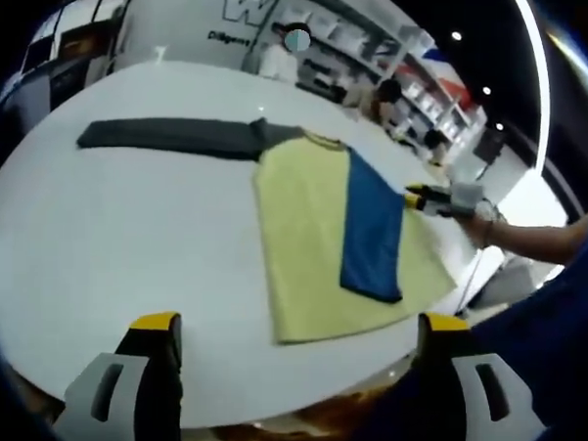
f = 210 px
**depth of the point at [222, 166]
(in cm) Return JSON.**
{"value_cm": 26.9}

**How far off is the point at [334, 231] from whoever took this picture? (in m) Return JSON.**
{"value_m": 0.272}

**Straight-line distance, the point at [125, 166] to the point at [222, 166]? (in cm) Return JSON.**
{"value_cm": 13.8}

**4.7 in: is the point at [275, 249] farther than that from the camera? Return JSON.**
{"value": true}

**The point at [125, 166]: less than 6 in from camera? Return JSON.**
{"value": false}

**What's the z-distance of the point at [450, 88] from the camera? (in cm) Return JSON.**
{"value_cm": 262.8}

